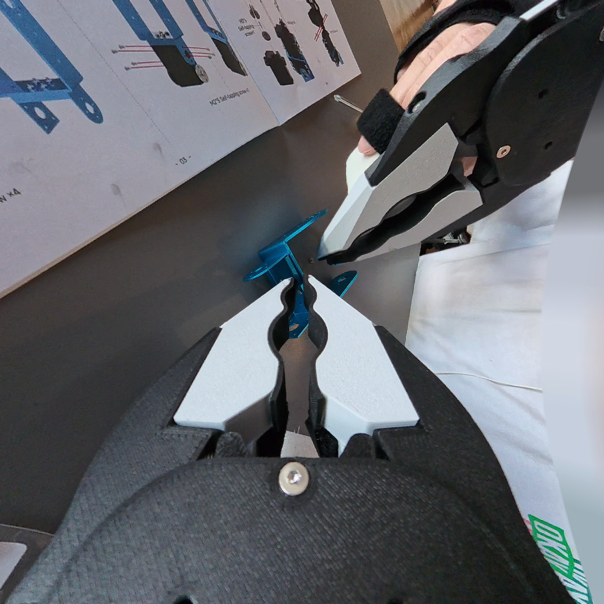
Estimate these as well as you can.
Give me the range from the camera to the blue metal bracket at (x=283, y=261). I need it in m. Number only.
0.154
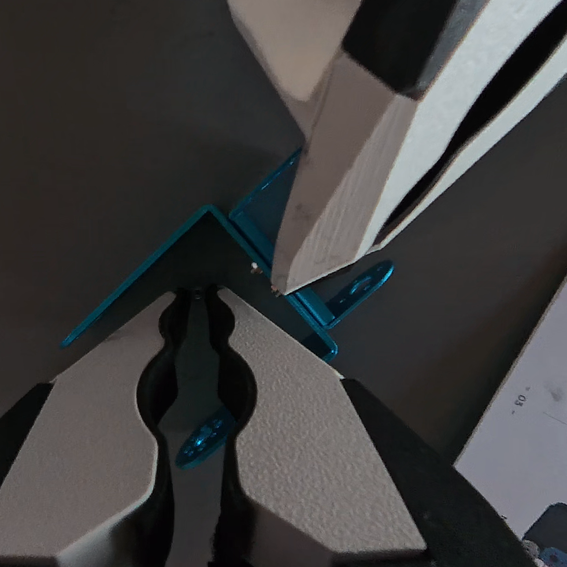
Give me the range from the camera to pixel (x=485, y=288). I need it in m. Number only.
0.164
